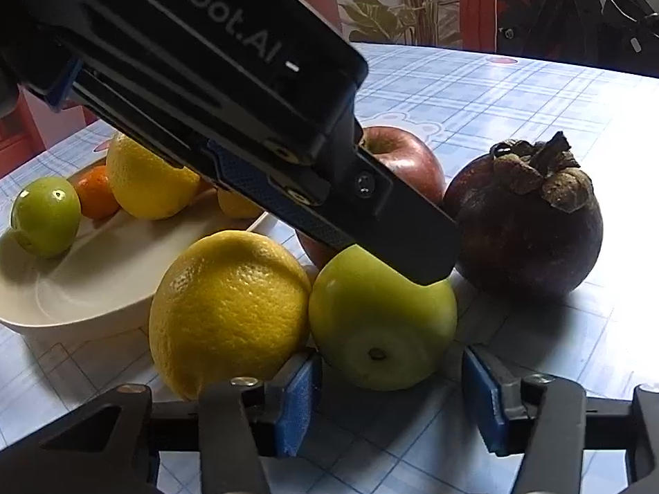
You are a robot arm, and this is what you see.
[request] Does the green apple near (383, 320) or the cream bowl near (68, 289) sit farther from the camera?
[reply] The cream bowl
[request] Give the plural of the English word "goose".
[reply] Geese
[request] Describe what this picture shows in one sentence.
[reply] A black robot gripper reaches over a table with a blue and white checked covering, where several fruits sit beside a cream dish holding more fruit.
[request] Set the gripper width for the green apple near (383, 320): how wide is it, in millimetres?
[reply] About 44 mm
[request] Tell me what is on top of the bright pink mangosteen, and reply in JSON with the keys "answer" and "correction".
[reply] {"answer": "a dry brown stem with leafy sepals", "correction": "the mangosteen is dark purple, not bright pink"}
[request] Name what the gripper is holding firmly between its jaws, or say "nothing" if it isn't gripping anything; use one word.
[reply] Nothing
